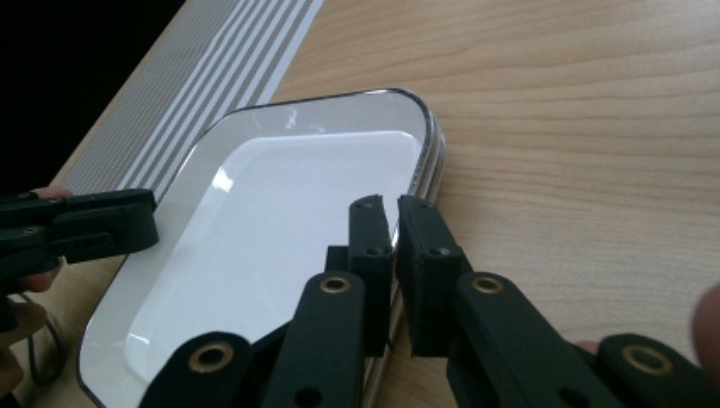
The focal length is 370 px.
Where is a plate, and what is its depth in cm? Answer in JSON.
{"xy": [289, 158], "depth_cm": 19.9}
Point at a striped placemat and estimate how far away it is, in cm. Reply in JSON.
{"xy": [211, 73], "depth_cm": 33.8}
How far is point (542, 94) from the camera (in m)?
0.148
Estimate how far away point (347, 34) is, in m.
0.250
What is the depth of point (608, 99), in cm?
13.3
